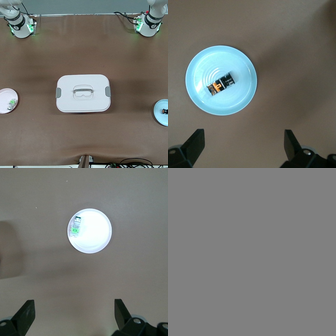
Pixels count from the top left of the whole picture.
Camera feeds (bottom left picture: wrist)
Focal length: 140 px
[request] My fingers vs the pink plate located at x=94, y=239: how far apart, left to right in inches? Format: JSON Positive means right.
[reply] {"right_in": 2.5}
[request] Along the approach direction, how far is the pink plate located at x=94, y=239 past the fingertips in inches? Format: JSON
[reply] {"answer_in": 16.9}
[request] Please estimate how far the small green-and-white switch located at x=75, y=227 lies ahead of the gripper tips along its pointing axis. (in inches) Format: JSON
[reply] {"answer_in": 15.8}
